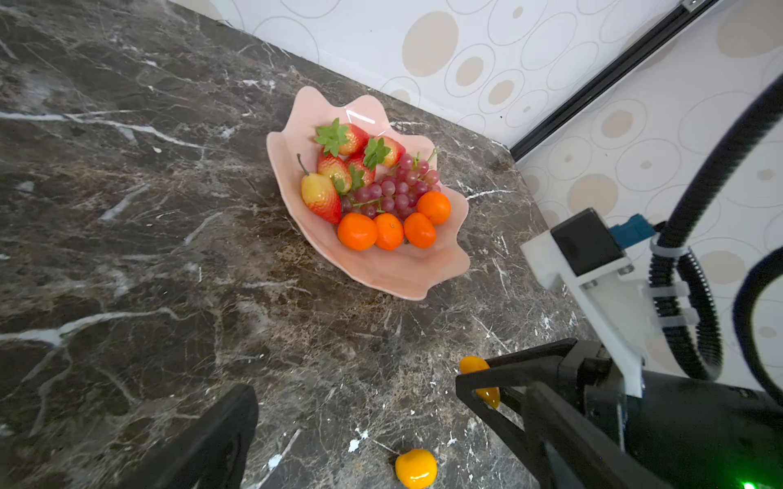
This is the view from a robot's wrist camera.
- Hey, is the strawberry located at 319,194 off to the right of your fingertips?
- nope
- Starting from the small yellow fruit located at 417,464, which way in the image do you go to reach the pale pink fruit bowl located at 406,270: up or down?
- up
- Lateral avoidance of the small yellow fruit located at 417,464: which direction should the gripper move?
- left
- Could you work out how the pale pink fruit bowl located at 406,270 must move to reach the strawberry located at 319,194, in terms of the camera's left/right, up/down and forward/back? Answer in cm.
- left 8.6 centimeters, up 7.3 centimeters and back 4.7 centimeters
